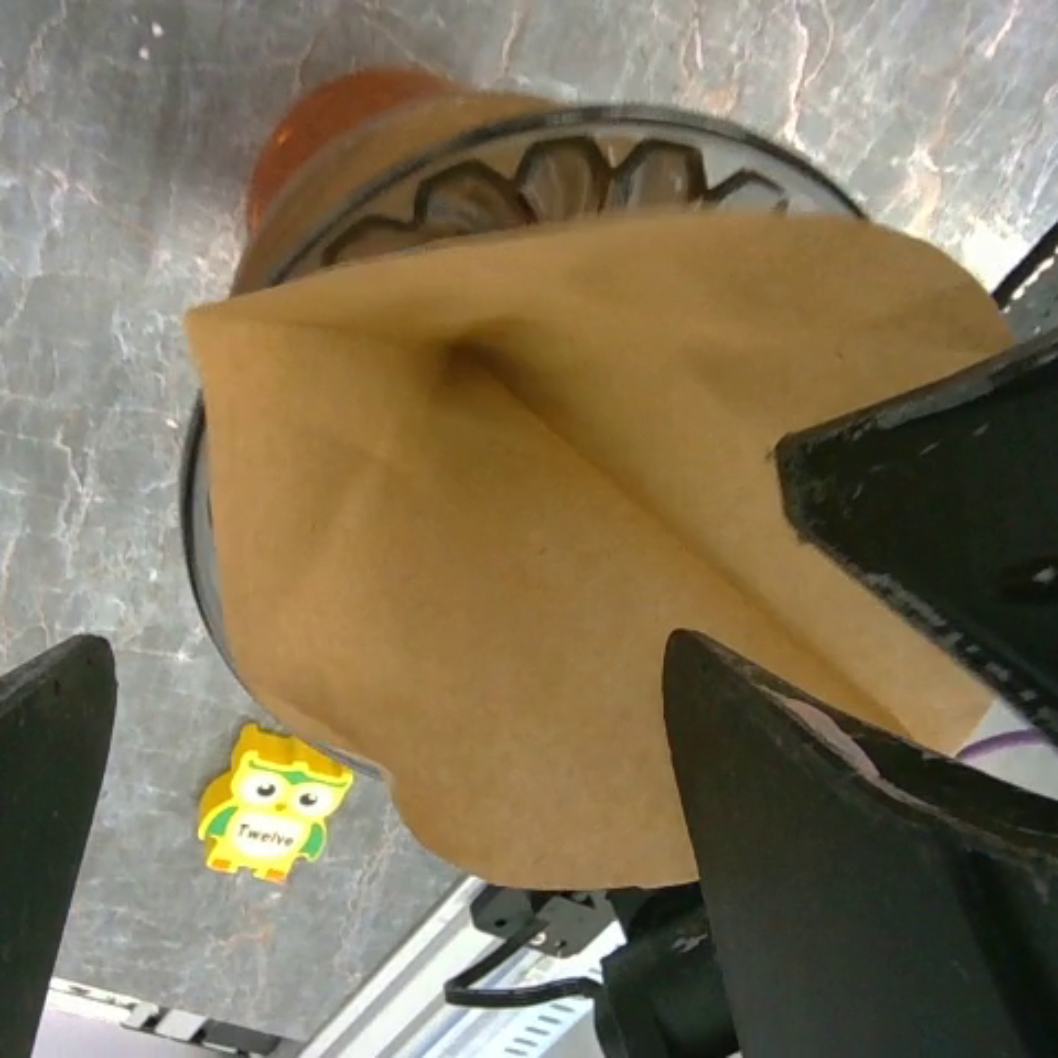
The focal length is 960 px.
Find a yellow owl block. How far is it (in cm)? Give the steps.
Location: (267, 803)
Edge pixels: (210, 784), (325, 834)
Apparent span = √((325 − 210)² + (834 − 784)²) = 125 px
Actual span ≈ 5.4 cm
Distance from the camera = focal length × actual span ÷ apparent span = 960 × 5.4 ÷ 125 = 41.5 cm
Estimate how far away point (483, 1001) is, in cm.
40.9
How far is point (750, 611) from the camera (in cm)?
15.8
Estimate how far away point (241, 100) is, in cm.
28.3
